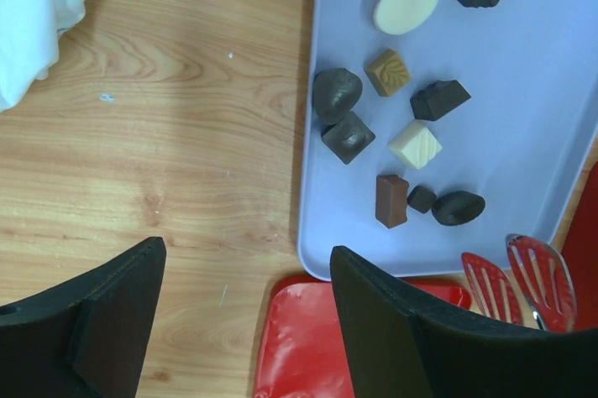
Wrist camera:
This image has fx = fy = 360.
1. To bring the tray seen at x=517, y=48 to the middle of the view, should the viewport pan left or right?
Right
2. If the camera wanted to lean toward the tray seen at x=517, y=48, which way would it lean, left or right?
Right
